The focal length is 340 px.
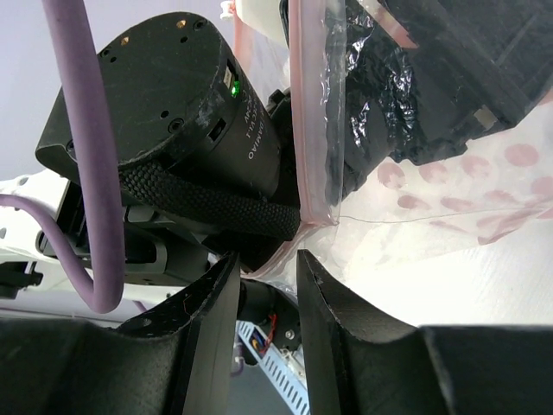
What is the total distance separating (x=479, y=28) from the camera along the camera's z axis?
0.140 m

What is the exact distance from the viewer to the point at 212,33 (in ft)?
0.348

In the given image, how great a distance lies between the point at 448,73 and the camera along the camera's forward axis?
14.0 cm

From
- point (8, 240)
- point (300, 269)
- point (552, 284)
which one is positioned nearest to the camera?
point (300, 269)

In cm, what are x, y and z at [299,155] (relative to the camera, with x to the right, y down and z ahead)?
(1.0, -2.4, 14.5)

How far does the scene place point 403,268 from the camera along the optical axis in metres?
0.400

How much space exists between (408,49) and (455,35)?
0.059ft

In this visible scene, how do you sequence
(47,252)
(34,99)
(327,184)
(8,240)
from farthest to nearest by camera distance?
(34,99)
(8,240)
(47,252)
(327,184)

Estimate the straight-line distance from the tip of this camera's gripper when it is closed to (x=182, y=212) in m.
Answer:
0.048

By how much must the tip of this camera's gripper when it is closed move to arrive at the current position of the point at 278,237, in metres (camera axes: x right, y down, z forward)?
(0.005, -0.008, -0.001)

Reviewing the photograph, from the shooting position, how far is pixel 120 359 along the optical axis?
0.040 m

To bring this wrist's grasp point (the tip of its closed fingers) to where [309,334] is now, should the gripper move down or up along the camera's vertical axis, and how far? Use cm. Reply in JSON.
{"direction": "down", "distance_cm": 1.7}

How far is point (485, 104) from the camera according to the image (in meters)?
0.139

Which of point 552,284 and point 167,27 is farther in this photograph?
point 552,284

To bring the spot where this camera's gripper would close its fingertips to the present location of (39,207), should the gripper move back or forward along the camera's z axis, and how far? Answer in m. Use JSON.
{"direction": "forward", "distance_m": 0.031}

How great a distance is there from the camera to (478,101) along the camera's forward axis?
14.0cm

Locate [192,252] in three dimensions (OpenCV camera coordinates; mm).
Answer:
(-44, 22, 178)

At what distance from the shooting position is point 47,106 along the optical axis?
1.944 ft

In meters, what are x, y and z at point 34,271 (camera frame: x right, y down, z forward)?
(-0.244, 0.062, 0.338)

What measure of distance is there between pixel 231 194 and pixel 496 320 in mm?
309

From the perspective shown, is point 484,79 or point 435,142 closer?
point 484,79

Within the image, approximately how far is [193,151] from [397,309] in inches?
14.09

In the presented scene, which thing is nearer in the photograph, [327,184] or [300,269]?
[300,269]

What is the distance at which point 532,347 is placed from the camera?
0.033 m

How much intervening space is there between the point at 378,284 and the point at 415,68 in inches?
12.79

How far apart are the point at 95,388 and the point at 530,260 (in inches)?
14.51

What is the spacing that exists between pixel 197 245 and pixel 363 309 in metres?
0.110
